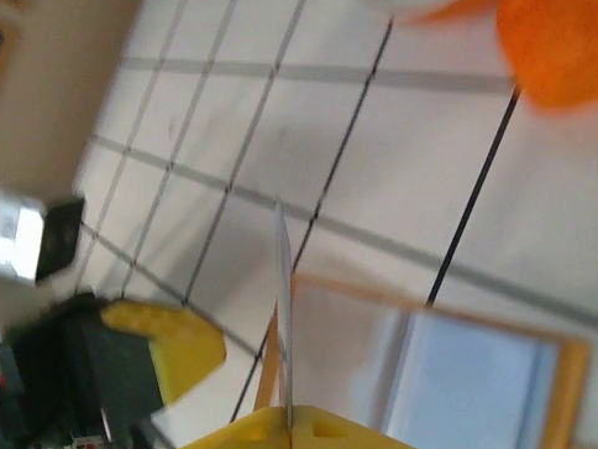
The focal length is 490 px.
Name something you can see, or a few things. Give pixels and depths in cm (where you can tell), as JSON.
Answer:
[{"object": "open tan wallet", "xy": [465, 380], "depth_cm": 22.5}, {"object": "credit card", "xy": [282, 306]}]

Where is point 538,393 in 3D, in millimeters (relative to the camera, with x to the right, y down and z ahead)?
(101, 72, 205)

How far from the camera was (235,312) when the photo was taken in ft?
1.16

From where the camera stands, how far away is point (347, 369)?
27.7cm

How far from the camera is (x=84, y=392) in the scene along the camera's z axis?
231 mm

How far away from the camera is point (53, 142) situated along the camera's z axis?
0.65m

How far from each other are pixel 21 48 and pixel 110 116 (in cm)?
14.8

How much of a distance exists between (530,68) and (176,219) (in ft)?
1.03

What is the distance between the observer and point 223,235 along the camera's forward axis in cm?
38.5

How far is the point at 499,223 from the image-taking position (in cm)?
24.4

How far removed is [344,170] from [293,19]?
15.5 centimetres

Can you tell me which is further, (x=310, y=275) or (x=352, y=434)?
(x=310, y=275)

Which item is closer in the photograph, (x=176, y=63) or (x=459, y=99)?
(x=459, y=99)

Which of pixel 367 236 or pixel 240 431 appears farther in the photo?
pixel 367 236

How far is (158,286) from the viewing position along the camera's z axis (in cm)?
42.7

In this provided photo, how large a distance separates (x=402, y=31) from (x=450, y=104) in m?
0.07

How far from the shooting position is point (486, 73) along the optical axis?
0.27m

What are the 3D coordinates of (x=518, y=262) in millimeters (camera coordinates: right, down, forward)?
(103, 18, 233)
